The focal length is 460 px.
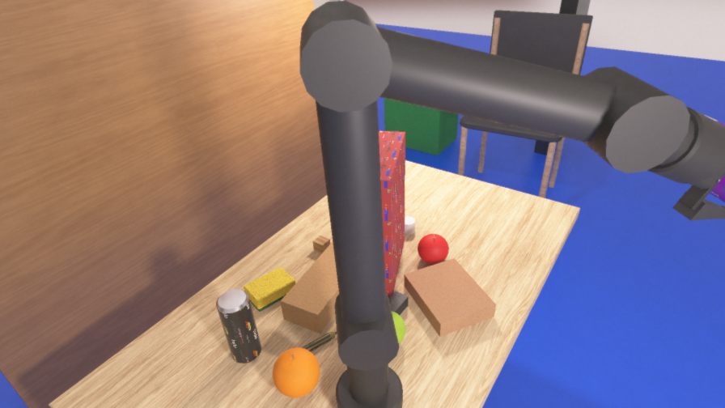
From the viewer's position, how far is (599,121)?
17.12 inches

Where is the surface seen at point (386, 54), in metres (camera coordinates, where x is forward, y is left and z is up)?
(0.390, -0.020, 0.127)

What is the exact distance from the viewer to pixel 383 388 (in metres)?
0.677

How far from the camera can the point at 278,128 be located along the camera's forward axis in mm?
1349

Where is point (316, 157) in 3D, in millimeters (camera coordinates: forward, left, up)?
(1543, 154, 156)

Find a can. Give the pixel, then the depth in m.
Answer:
(239, 325), 0.748 m

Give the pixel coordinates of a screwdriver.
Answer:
(320, 342)

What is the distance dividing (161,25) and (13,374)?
76.8 centimetres

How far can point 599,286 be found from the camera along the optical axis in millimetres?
1803

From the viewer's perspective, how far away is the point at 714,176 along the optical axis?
20.71 inches

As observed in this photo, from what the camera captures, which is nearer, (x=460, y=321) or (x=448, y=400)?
(x=448, y=400)

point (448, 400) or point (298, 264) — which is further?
point (298, 264)

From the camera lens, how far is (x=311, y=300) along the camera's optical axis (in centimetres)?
85.2

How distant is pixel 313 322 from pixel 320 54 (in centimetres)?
57.3

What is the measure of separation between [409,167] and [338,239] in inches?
33.91

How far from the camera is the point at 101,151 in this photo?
3.072 ft

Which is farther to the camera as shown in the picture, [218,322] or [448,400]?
[218,322]

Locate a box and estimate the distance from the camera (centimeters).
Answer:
(448, 296), 86.9 centimeters

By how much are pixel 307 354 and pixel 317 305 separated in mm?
121

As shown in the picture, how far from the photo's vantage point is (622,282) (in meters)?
1.812
